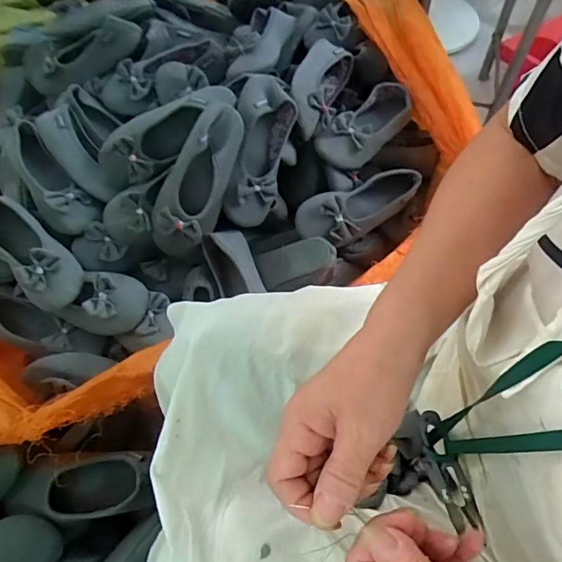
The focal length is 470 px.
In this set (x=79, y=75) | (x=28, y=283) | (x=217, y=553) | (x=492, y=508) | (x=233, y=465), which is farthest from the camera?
(x=79, y=75)

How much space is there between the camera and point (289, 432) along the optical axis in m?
0.283

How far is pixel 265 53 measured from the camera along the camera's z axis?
0.945 meters

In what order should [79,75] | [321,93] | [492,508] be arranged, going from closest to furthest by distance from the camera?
[492,508]
[321,93]
[79,75]

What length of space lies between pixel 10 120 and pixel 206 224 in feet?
2.052

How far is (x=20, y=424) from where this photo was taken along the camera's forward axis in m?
0.570

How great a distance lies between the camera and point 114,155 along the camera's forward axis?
791 mm

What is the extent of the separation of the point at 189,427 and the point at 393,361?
8.88 inches

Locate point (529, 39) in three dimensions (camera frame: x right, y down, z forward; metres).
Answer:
(0.501, -0.488, 0.954)

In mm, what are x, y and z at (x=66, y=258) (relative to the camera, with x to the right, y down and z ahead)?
(-355, -38, 781)

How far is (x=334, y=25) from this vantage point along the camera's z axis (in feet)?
3.268

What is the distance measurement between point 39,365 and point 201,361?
0.430 metres

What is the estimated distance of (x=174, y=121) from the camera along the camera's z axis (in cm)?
79.5

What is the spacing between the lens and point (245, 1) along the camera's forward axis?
119.7cm

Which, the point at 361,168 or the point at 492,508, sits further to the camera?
the point at 361,168

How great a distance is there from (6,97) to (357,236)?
0.964 meters

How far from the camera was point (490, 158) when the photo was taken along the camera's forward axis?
0.337 metres

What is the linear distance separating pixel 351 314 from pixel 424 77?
1.999 ft

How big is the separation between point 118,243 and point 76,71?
0.453 meters

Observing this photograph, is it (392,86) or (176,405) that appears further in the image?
(392,86)

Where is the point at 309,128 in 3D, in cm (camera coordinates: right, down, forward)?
(5.2, -27.6, 85.5)

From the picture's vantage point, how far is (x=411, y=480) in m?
0.419

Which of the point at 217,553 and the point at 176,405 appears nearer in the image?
the point at 217,553
